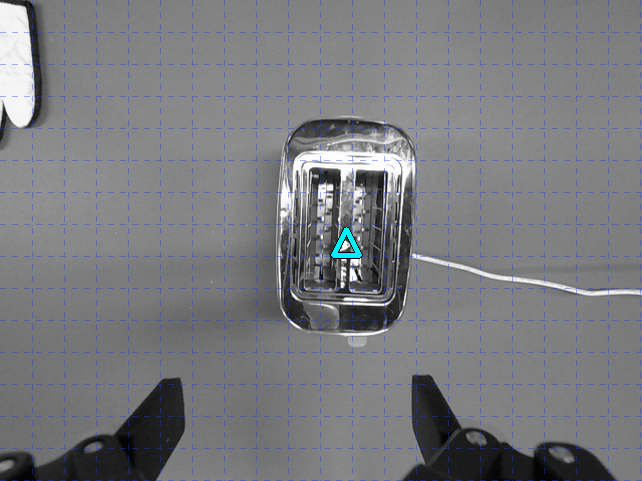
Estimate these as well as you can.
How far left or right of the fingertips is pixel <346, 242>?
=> right 0.040 meters
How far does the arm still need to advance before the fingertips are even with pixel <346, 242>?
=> about 0.287 meters
